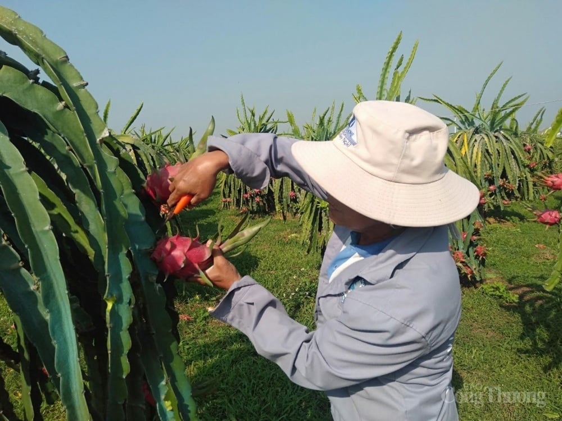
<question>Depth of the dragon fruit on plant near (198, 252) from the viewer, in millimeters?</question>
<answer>About 1114 mm.</answer>
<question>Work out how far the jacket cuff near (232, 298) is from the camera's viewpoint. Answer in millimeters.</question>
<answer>About 1240 mm.</answer>
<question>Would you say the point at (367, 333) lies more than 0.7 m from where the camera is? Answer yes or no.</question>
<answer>Yes.</answer>
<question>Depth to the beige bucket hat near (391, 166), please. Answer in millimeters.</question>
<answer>About 1181 mm.</answer>
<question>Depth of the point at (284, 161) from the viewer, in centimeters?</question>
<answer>About 155.0 cm.</answer>
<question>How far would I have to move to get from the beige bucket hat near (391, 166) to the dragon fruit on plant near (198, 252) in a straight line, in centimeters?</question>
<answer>About 40.6 cm.</answer>
